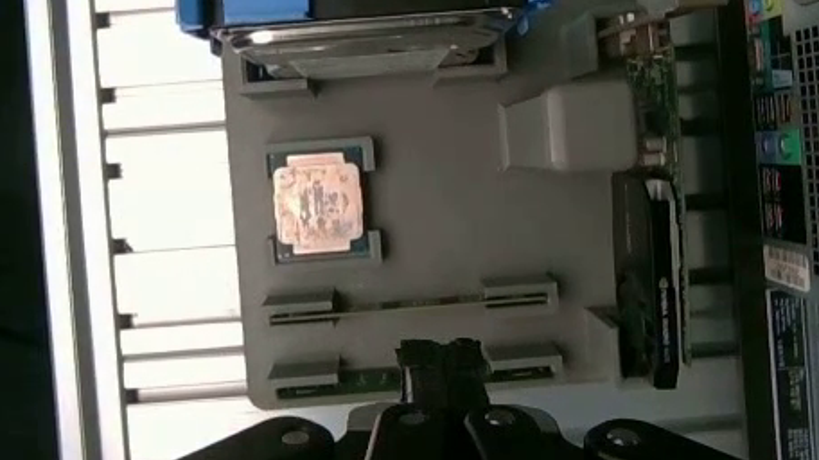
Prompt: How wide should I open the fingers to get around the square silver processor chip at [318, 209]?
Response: It's about 42 mm across.

